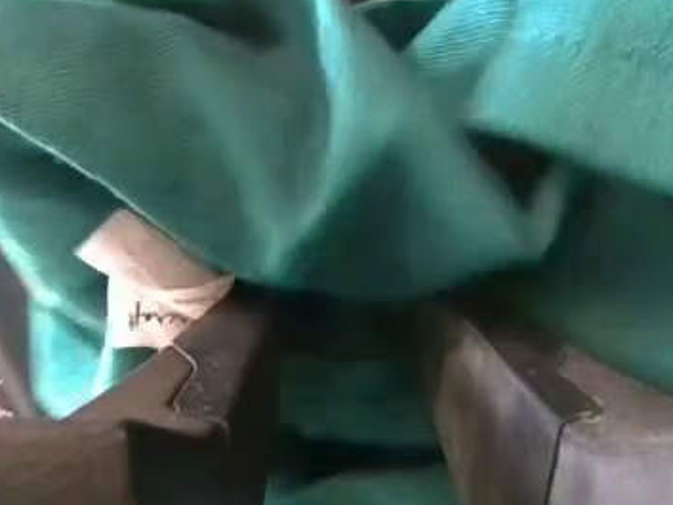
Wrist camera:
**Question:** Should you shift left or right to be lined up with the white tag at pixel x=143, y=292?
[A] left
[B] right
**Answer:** A

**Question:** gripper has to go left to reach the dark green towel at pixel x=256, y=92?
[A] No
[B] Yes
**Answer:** B

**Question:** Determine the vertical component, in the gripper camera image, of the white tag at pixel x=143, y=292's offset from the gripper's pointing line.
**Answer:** Up: 1.2 cm

